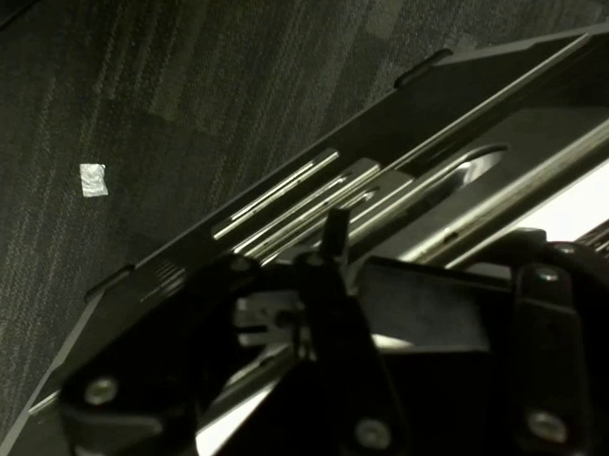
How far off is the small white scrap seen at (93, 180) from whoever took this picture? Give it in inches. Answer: I'd estimate 38.9 inches.
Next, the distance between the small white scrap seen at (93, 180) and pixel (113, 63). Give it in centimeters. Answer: ~25.3 centimeters
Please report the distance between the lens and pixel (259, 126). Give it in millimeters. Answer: Estimated at 1023 millimeters.
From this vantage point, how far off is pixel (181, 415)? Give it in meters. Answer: The camera is 0.084 meters from pixel (181, 415).
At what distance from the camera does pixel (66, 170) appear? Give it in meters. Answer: I'd say 0.974 meters.
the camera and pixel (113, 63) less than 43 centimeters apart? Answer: Nope
